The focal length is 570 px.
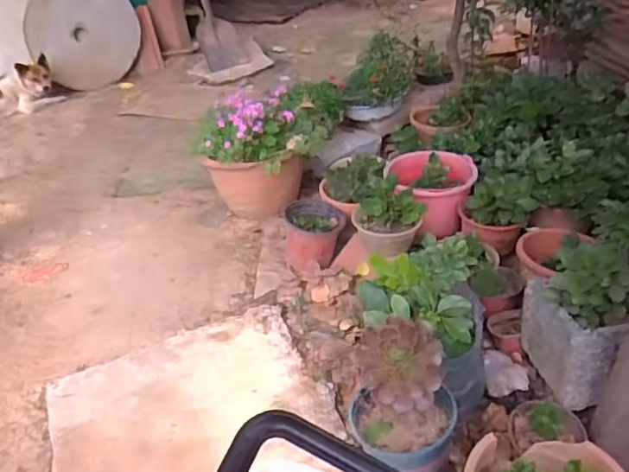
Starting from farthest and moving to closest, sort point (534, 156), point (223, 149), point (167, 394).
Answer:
1. point (223, 149)
2. point (534, 156)
3. point (167, 394)

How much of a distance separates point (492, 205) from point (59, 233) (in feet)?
4.400

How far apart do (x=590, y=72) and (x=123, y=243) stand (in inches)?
63.15

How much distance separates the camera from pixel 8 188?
220.9cm

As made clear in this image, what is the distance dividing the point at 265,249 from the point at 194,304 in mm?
285

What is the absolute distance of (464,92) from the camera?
2.082m

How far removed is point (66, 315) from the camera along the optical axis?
1.453 meters

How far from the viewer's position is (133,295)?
4.843ft

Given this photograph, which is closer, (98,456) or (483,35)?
(98,456)

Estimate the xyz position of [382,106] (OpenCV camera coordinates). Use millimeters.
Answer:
(243, -463, 2059)

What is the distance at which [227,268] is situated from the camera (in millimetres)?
1577

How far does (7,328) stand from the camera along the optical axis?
1.440 meters

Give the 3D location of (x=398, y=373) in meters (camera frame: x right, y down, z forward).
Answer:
(0.121, 0.196, 0.823)

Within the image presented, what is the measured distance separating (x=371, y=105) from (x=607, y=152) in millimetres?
788

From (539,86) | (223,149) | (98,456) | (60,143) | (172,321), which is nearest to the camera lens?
(98,456)

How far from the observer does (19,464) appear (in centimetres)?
110.6

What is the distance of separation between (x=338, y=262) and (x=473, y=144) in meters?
0.600

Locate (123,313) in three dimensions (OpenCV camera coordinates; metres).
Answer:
(-0.473, 0.191, 1.422)

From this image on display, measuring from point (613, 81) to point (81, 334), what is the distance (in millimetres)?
1803

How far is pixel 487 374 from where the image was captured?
114.2 cm

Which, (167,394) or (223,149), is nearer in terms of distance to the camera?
(167,394)

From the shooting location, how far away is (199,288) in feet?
4.922

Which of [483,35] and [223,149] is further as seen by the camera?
[483,35]
